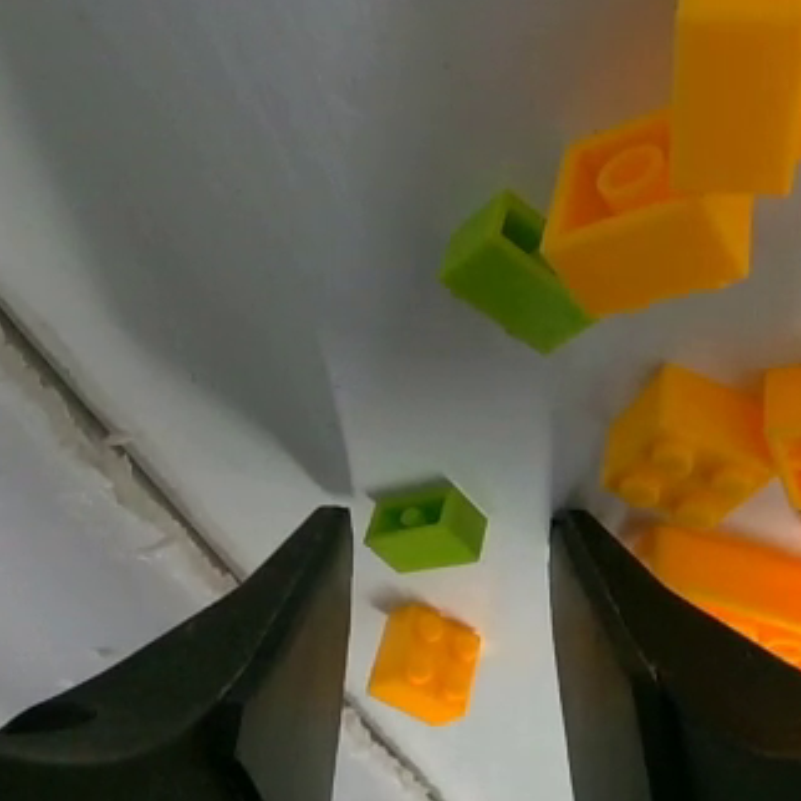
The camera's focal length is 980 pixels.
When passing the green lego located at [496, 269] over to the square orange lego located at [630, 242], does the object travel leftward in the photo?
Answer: no
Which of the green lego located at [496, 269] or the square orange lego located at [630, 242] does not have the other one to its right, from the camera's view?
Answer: the square orange lego
